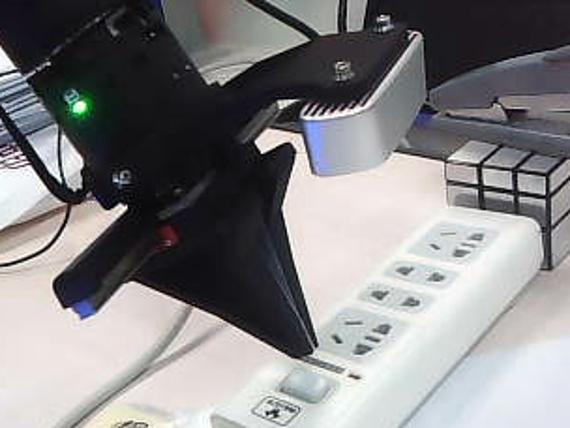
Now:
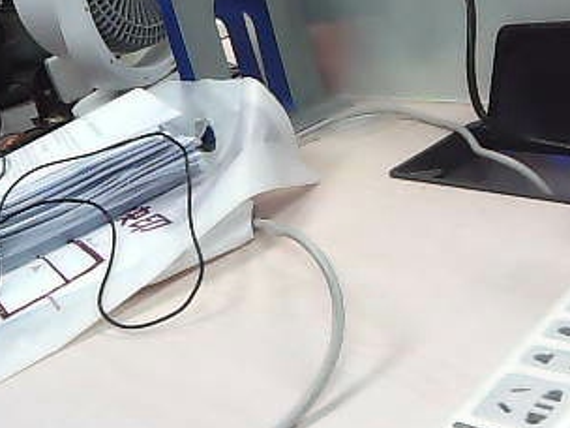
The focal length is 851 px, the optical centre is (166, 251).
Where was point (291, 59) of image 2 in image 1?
[172, 5]
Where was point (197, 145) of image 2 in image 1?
hidden
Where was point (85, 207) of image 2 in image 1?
out of view
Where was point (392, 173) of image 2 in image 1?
hidden
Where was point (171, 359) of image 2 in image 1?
[32, 298]
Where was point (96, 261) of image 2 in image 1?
out of view
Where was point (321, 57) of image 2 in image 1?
[200, 4]
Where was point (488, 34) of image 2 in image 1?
out of view
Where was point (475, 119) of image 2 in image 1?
hidden
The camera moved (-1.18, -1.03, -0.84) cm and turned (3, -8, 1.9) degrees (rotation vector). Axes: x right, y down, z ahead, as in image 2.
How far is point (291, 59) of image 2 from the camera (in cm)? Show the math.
Match in image 1: (172, 5)
Lens distortion: small
Without the rotation = (172, 5) rotated by (-3, 8, -1.9) degrees = (283, 48)
Shift in y = 48 - 59 = -11 px
Pixels from centre = 48 - 251 = -203 px
Depth = (focal length · move down - pixels from centre · move ahead) / shift = (851 · (-1.03) - (-203) · (-0.84)) / (-11) = (-876.53 - 170.52) / (-11) = -1047.05 / (-11) = 95.2 cm
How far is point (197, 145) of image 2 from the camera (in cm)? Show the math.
Match in image 1: hidden, so can't triangulate
Depth by eye ≈ 77.4 cm
